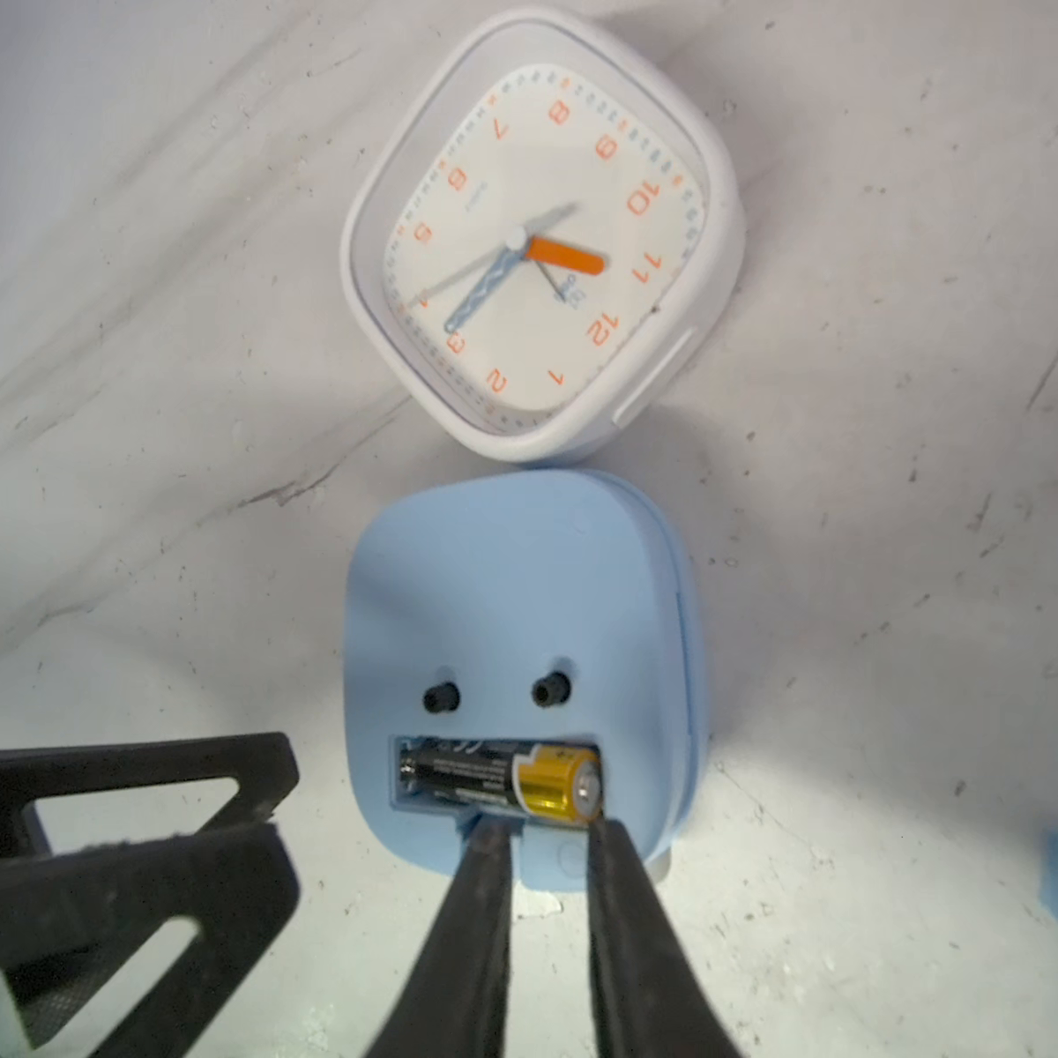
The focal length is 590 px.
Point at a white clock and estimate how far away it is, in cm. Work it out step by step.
Pixel: (545, 218)
Endpoints: (401, 124), (686, 362)
Apparent size = sqrt((686 - 401)^2 + (362 - 124)^2) = 371 px
Actual size: about 9.4 cm
Depth = focal length * actual size / apparent size = 590 * 9.4 / 371 = 14.9 cm
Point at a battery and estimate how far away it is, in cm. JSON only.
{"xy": [539, 780], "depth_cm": 12.5}
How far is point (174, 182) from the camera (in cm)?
28.3
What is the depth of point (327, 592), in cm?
21.6
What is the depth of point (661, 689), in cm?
12.3
